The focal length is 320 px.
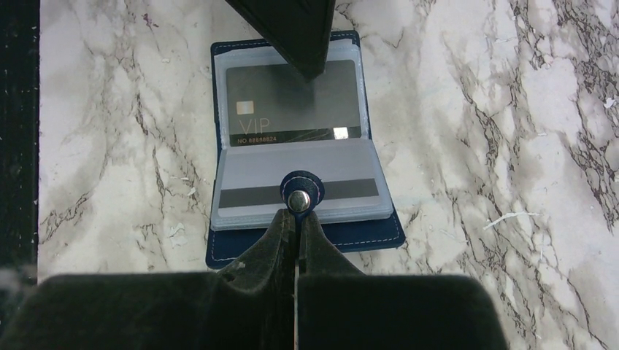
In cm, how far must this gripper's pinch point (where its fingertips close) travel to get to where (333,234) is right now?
2.3

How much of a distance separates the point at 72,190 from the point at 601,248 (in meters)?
0.35

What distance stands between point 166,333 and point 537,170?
253mm

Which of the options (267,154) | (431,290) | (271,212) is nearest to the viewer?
(431,290)

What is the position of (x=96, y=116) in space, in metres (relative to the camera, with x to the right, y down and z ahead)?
(-0.146, -0.041, 0.213)

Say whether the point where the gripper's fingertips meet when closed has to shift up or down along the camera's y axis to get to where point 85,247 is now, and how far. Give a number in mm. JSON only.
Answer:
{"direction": "down", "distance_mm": 26}

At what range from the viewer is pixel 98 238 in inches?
7.90

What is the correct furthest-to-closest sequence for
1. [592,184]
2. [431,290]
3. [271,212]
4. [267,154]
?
[592,184] → [267,154] → [271,212] → [431,290]

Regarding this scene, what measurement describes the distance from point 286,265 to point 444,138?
0.571ft

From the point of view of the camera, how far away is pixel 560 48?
0.23 m

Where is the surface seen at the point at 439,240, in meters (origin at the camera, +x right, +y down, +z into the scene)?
(0.084, 0.042, 0.207)

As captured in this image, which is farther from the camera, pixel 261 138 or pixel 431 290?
pixel 261 138

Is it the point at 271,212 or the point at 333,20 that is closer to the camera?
the point at 271,212

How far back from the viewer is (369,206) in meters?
0.16

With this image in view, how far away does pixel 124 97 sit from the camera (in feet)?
0.71

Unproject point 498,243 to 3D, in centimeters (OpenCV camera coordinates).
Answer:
(12.4, 4.4, 20.8)

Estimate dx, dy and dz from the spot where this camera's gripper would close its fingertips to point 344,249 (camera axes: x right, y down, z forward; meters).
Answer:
(0.022, 0.018, 0.011)

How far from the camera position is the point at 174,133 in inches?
8.37

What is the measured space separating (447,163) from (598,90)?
0.13 metres

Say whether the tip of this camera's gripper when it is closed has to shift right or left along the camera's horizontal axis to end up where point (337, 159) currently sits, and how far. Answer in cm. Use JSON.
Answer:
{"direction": "right", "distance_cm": 2.1}

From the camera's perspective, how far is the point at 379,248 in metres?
0.16

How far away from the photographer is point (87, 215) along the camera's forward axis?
0.20 metres

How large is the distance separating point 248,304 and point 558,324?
242 millimetres

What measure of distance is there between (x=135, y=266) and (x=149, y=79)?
125 millimetres

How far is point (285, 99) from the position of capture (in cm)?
20.6

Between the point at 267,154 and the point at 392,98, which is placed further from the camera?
the point at 392,98

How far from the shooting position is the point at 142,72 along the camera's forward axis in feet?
0.72
